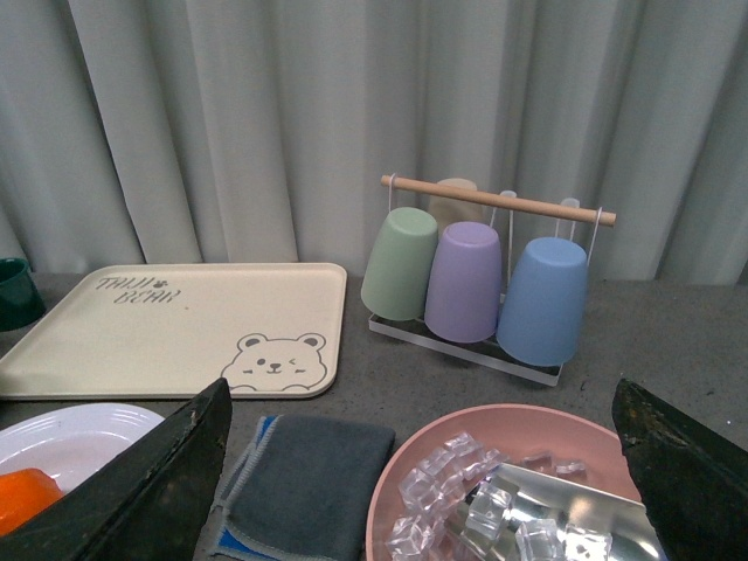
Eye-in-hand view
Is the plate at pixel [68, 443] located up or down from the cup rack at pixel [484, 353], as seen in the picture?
down
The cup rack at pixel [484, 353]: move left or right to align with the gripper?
left
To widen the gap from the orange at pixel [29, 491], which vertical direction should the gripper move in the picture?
up
